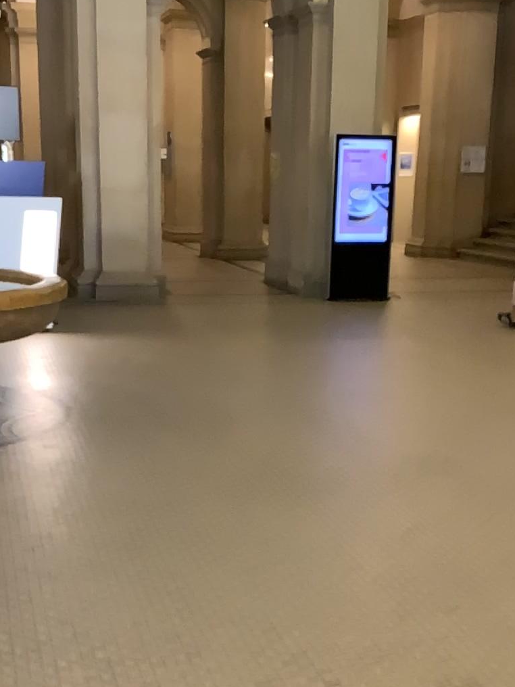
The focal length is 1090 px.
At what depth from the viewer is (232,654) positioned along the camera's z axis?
127 inches

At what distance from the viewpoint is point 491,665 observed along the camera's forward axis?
3184mm

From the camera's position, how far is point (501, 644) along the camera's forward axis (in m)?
3.33

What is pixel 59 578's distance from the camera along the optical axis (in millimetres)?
3831

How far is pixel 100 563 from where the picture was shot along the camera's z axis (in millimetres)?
3985

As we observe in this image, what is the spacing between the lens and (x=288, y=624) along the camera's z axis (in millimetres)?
3467

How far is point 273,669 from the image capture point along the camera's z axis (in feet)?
10.3

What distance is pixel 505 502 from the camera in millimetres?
4777
